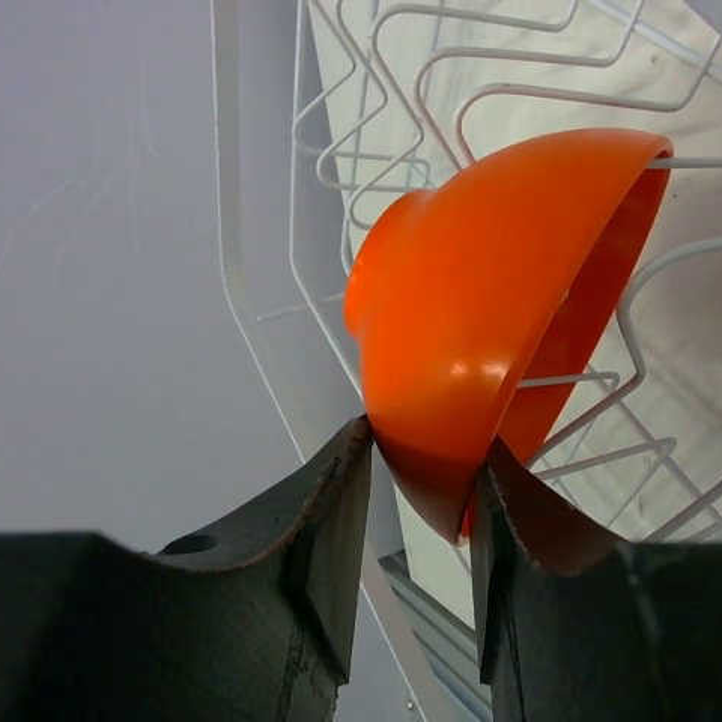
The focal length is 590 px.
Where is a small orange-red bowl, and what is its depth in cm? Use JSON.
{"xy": [486, 285], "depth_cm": 11.3}
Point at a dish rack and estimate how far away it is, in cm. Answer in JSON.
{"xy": [435, 83], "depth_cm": 30.9}
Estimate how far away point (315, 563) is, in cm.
7.5
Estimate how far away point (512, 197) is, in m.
0.12
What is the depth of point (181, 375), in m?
0.43
